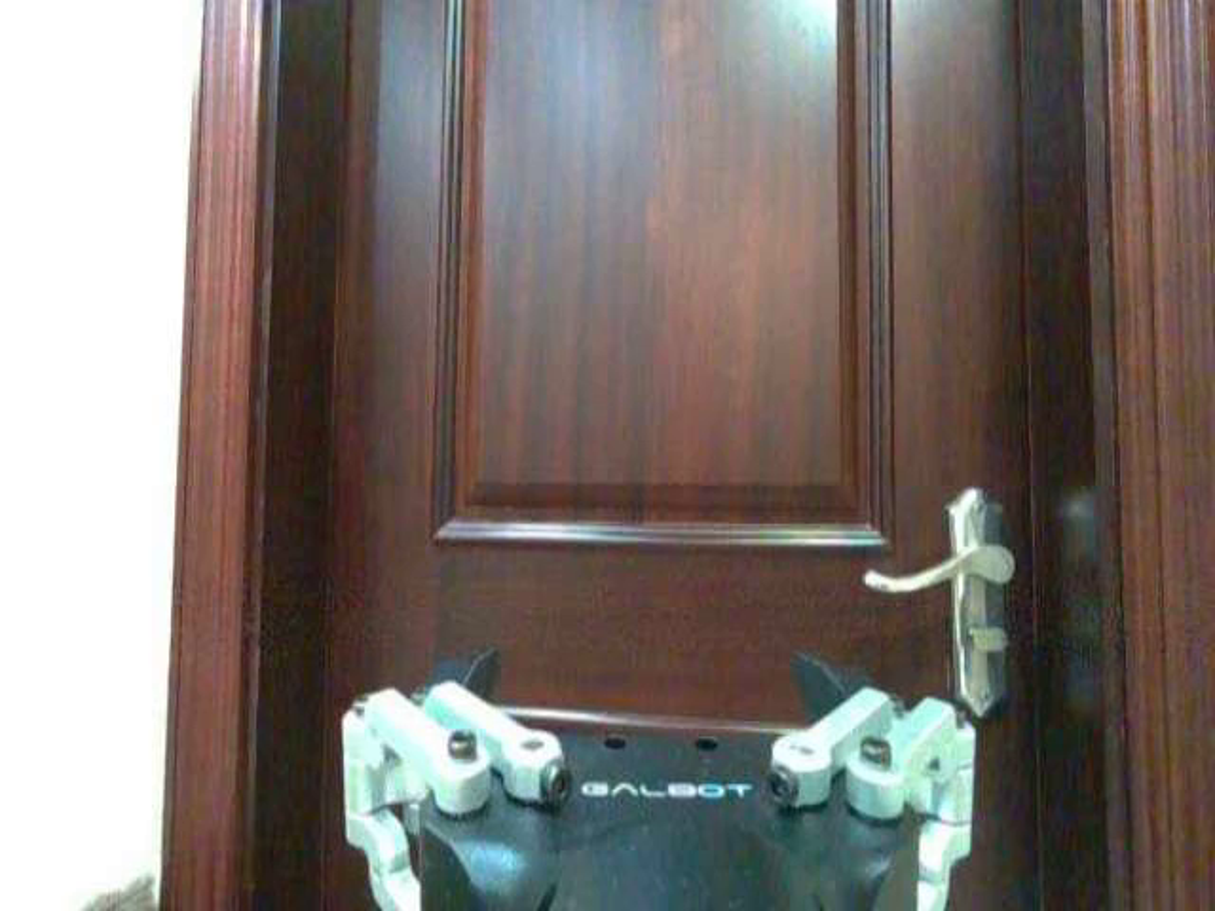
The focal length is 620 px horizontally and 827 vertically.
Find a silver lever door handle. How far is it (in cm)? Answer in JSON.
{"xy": [990, 560], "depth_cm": 51.4}
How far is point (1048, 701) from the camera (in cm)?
52.1
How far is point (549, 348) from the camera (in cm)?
63.5
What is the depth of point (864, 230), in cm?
58.9
